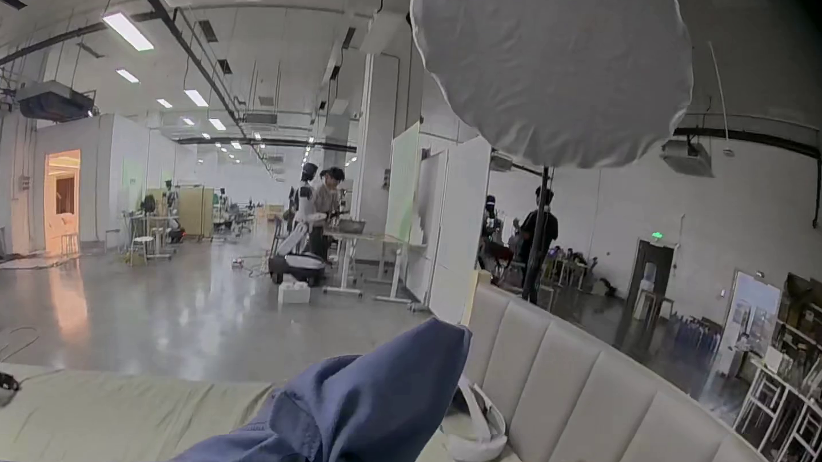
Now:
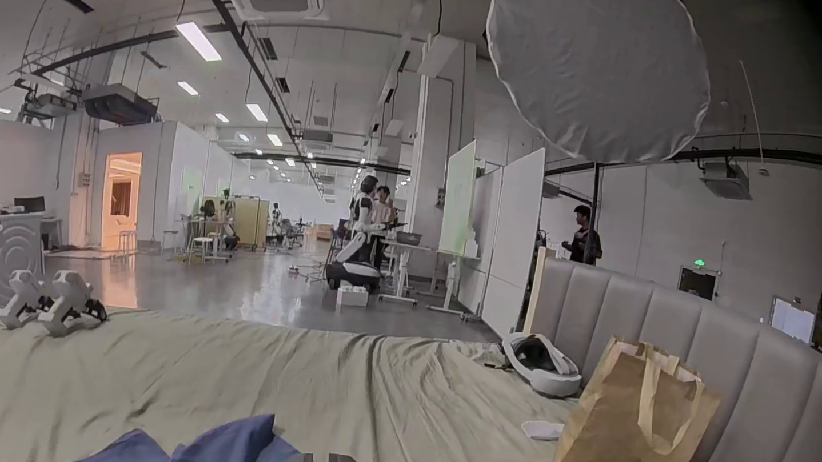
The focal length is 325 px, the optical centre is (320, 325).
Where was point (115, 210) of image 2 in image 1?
[61, 208]
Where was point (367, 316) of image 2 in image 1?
[309, 314]
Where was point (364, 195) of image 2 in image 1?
[303, 183]
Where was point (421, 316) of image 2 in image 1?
[367, 309]
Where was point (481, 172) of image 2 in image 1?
[426, 154]
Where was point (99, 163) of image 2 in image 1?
[38, 163]
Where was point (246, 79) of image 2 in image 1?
[184, 64]
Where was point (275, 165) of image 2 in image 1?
[223, 147]
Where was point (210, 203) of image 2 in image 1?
[150, 198]
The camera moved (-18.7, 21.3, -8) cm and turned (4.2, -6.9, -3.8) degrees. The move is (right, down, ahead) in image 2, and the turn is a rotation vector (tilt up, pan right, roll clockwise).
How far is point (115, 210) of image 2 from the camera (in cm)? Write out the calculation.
Same point in image 1: (61, 208)
Lens distortion: too large to triangulate
Depth by eye: about 625.2 cm
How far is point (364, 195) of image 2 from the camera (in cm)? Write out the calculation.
Same point in image 1: (303, 183)
Lens distortion: too large to triangulate
Depth by eye: about 393.5 cm
